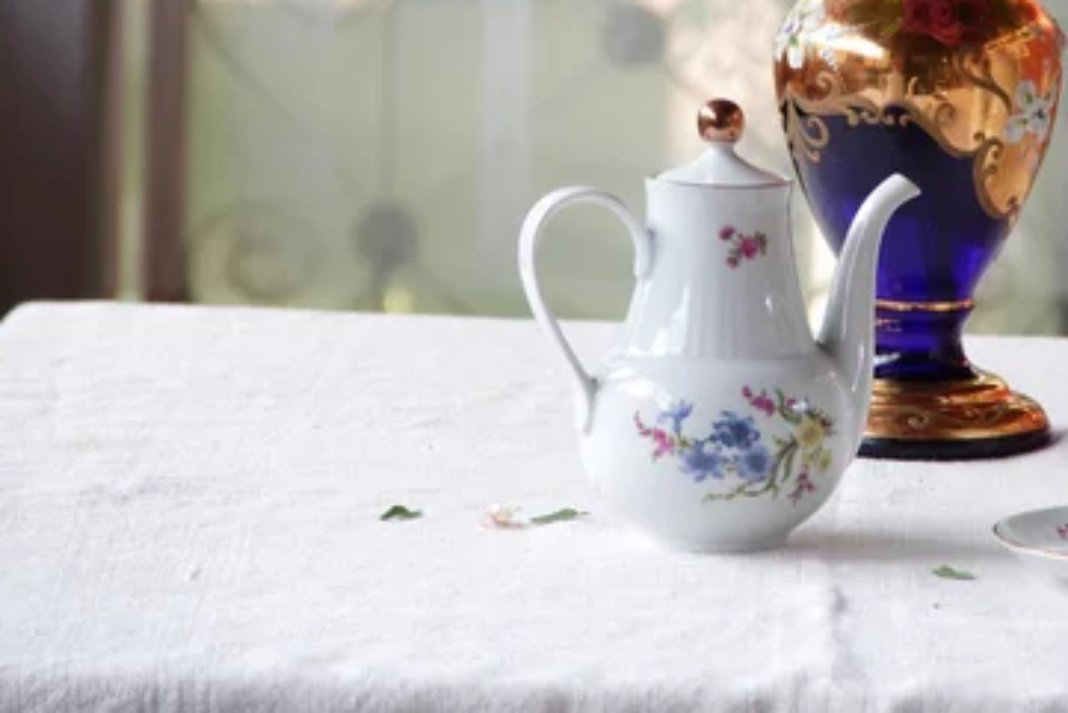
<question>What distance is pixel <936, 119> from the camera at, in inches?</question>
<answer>56.0 in.</answer>
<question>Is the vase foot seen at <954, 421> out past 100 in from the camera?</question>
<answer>No.</answer>
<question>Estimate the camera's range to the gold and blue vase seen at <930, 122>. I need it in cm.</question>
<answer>142.2 cm.</answer>
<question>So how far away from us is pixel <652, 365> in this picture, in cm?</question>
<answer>128.3 cm.</answer>
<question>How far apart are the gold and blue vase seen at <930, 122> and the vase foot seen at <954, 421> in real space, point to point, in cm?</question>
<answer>12.1 cm.</answer>
